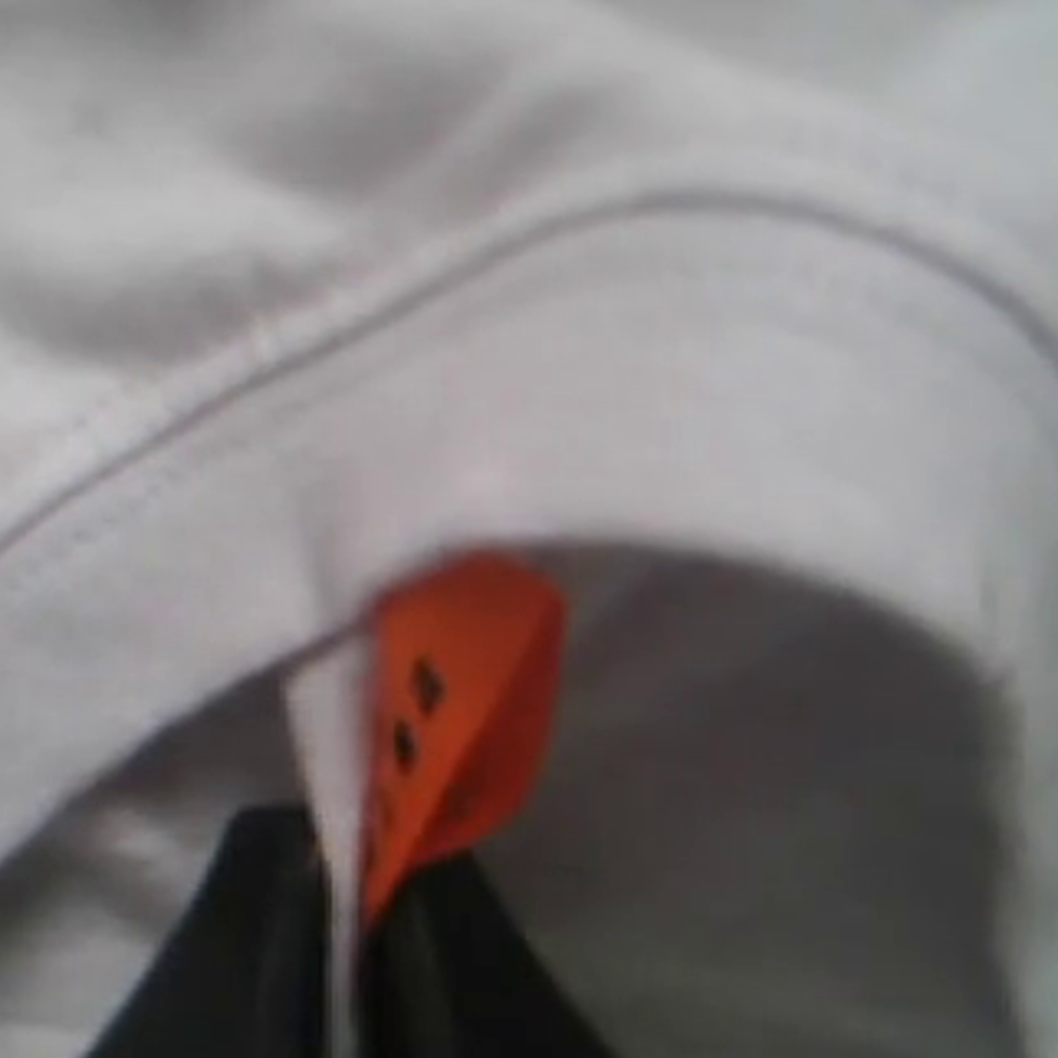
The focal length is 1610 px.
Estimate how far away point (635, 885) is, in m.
0.12
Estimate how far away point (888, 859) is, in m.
0.13
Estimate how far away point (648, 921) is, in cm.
12.4
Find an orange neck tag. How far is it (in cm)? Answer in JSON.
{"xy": [451, 717], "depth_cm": 10.4}
